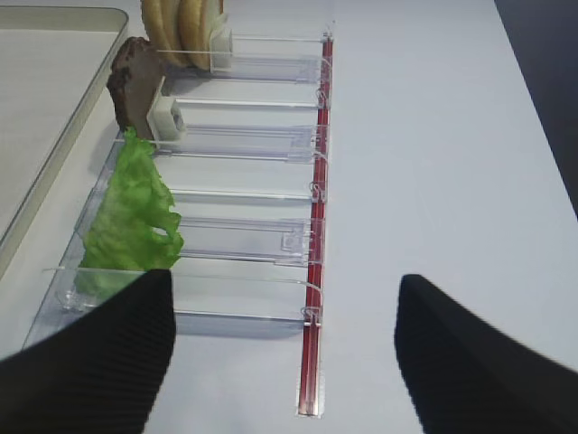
As seen in the photo, which lies farther from the camera: point (315, 198) or point (547, 346)?
a: point (547, 346)
b: point (315, 198)
=> b
Taking depth into account, what's the distance between the red strip seen at (313, 271) and point (368, 32)?
a: 321 mm
b: 1301 mm
c: 816 mm
d: 512 mm
=> a
How far back is point (368, 32) relative to the red strip seen at (313, 271), as seen by the camera?
a: 812 mm
b: 308 mm
c: 190 mm
d: 500 mm
=> c
